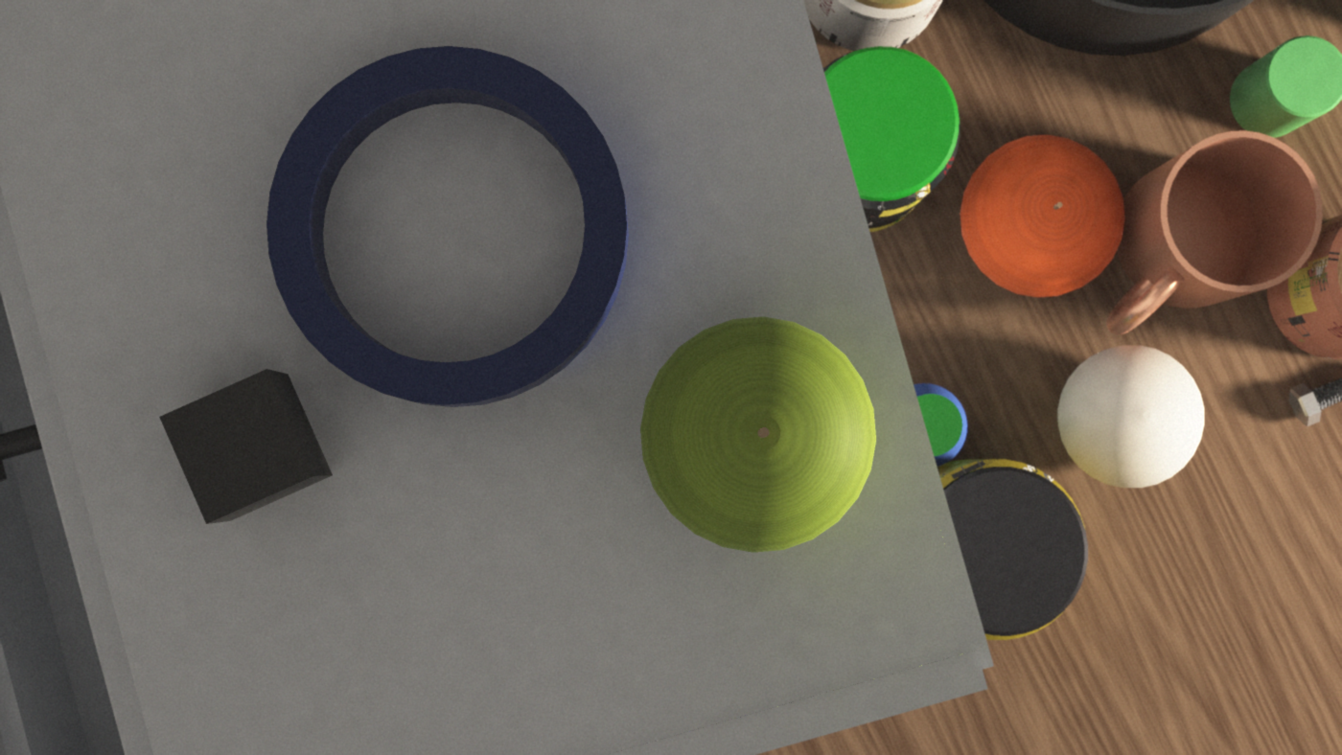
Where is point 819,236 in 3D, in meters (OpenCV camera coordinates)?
(0.043, -0.041, 0.602)

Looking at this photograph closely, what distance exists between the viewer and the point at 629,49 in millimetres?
604

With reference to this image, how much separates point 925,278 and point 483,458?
1.768ft

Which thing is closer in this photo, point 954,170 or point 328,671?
point 328,671

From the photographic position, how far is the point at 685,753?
59.5 cm

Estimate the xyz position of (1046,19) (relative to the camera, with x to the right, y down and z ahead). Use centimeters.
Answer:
(18.9, -18.1, 105.8)

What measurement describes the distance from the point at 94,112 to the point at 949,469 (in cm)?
52.4

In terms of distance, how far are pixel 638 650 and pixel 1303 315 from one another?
0.56 meters

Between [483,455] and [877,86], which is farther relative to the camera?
[877,86]

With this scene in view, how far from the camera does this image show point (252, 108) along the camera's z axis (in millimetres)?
603

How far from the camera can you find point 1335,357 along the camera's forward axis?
1.08 metres

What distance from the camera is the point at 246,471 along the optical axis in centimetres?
56.7

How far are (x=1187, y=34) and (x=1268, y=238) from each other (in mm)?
113

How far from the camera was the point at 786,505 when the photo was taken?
21.47 inches

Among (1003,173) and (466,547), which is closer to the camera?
(466,547)

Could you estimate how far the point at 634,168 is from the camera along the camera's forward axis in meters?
0.60

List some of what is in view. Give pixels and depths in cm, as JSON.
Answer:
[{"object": "ball", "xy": [1130, 416], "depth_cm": 102.4}]

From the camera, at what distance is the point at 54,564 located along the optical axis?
0.79m
